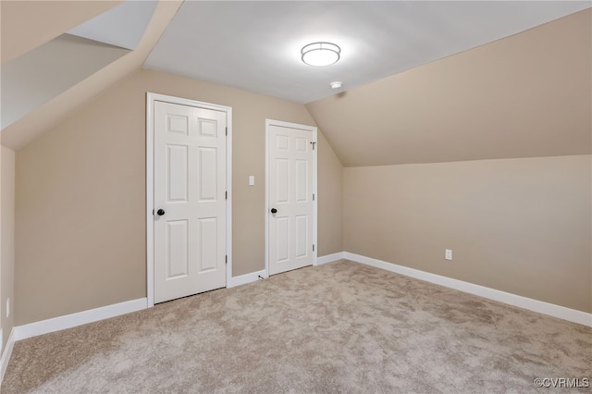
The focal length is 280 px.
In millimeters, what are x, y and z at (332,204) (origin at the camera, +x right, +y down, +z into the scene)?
(593, 128, 4504)

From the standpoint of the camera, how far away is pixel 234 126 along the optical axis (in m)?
3.37

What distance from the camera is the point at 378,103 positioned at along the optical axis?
3295 mm

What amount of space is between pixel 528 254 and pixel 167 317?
3583 mm

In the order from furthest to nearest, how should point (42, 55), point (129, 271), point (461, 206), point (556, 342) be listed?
1. point (461, 206)
2. point (129, 271)
3. point (556, 342)
4. point (42, 55)

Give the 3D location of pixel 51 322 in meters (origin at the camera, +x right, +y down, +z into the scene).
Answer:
(-2.04, 1.04, 2.31)

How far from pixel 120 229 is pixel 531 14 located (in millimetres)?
3648

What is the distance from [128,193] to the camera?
268 cm

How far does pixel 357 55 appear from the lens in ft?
8.04

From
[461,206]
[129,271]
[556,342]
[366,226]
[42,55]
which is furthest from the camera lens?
[366,226]

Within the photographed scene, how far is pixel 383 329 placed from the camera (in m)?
2.37

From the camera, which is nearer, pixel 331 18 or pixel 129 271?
pixel 331 18

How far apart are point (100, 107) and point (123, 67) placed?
0.52 m

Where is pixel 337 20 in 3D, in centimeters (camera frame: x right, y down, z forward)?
(28, -121, 190)

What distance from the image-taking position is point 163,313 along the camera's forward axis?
2.67 m

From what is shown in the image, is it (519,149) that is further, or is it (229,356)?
(519,149)

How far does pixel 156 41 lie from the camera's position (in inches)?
86.8

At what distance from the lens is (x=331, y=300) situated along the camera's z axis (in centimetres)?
298

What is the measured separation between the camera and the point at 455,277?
333cm

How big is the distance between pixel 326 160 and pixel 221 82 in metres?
1.95

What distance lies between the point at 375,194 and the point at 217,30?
3.03m

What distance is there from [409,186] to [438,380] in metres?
2.51
